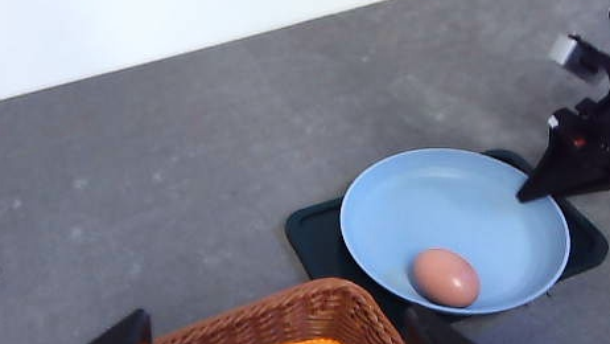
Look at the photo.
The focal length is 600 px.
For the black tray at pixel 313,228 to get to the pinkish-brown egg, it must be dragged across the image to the right.
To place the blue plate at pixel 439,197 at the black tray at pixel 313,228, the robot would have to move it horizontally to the left in the image.
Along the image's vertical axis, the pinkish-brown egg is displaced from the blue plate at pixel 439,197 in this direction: down.
